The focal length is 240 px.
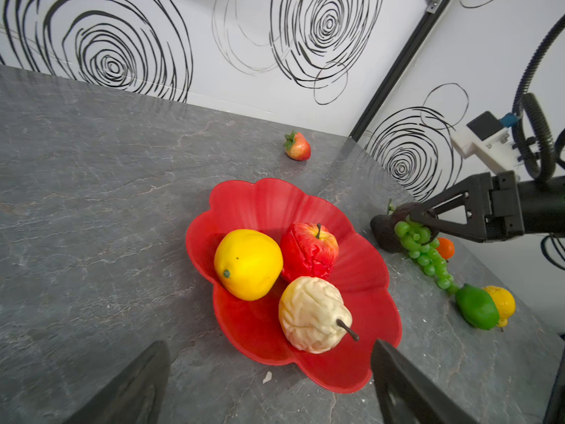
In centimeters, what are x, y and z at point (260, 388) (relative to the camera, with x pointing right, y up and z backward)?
(-2.0, -14.7, -20.7)

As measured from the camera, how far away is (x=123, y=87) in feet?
1.590

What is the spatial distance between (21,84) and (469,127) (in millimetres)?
640

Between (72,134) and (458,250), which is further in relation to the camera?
(458,250)

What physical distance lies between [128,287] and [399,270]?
41.3 centimetres

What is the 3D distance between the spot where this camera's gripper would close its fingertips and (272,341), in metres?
0.133

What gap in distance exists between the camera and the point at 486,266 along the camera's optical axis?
0.645 metres

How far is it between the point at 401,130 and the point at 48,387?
933 millimetres

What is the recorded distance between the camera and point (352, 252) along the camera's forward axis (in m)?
0.345

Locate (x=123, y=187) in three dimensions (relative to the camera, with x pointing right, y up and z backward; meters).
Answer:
(-0.203, 0.029, -0.293)

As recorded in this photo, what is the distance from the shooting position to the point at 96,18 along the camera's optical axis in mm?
408

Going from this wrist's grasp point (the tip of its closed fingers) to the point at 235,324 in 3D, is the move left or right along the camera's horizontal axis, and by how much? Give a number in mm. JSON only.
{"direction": "left", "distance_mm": 35}

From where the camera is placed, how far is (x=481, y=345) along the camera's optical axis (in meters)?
0.384

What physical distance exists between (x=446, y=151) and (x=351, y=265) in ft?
1.887

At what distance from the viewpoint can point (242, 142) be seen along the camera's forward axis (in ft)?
1.663

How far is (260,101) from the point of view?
2.155ft

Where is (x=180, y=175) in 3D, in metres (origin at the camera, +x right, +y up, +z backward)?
(-0.155, 0.052, -0.355)

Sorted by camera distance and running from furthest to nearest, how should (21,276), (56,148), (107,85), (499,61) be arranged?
(499,61) → (107,85) → (56,148) → (21,276)

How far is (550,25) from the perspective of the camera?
0.553 meters

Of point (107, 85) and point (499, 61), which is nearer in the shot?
point (107, 85)

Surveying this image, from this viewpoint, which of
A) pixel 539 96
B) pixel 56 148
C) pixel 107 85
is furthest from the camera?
pixel 539 96

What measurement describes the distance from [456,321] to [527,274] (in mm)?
352

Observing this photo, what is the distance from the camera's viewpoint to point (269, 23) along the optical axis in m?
0.546

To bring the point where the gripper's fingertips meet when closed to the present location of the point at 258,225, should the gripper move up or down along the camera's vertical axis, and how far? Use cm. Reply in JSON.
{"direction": "up", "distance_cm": 3.4}

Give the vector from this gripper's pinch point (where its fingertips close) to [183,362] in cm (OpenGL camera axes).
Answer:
(-8.0, -6.7, -10.3)

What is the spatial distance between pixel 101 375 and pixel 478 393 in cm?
42.8

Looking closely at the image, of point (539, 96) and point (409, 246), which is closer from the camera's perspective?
point (409, 246)
